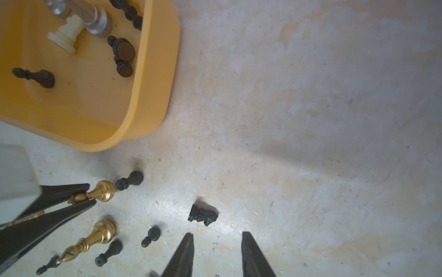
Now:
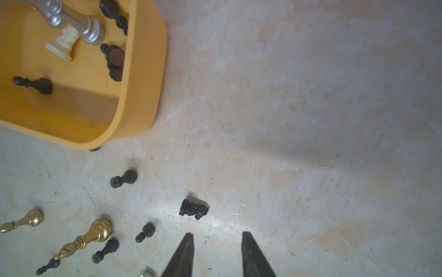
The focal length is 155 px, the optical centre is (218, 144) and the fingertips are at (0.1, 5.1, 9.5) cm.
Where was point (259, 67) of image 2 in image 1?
[279, 69]
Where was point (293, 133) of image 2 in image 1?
[312, 140]
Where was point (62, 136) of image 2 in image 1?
[66, 135]
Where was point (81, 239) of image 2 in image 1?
[84, 241]
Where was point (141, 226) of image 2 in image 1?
[147, 230]
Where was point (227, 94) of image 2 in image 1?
[242, 96]
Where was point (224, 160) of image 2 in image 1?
[236, 165]
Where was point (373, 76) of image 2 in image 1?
[403, 84]
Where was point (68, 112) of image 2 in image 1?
[72, 109]
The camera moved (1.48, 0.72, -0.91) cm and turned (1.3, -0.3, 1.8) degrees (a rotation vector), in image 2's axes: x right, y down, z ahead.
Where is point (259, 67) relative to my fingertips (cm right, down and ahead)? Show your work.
In image 1: (279, 69)
Lens distortion: small
Without the rotation = (279, 69) rotated by (-1.3, 0.3, -1.8) degrees = (277, 71)
Parallax in x = 277 - 259 = 18 px
Pixels from centre = 277 - 218 = 59 px
Depth = (focal length * move right - pixels from centre * move ahead) / parallax = (155 * 1.48 - 59 * (-0.91)) / 18 = (229.4 - (-53.69)) / 18 = 283.09 / 18 = 15.7 cm
Right of the camera ≈ 4.2 cm
Down from the camera ≈ -7.3 cm
From the fingertips = (right, down, depth) - fingertips = (4.2, -7.3, 15.7) - (0.1, 5.1, 9.5) = (4.1, -12.4, 6.2) cm
Between the fingers? no
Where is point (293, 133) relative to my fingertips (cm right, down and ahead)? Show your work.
In image 1: (312, 140)
Lens distortion: small
Without the rotation = (312, 140) rotated by (-1.3, 0.3, -1.8) degrees = (313, 141)
Parallax in x = 313 - 293 = 20 px
Pixels from centre = 313 - 218 = 95 px
Depth = (focal length * move right - pixels from centre * move ahead) / parallax = (155 * 1.48 - 95 * (-0.91)) / 20 = (229.4 - (-86.45)) / 20 = 315.85 / 20 = 15.8 cm
Right of the camera = (x - centre x) * depth / focal length = (293 - 218) * 15.8 / 155 = 7.6 cm
Down from the camera = (y - centre y) * depth / focal length = (133 - 144) * 15.8 / 155 = -1.1 cm
From the fingertips = (right, down, depth) - fingertips = (7.6, -1.1, 15.8) - (0.1, 5.1, 9.5) = (7.5, -6.2, 6.3) cm
Between the fingers? no
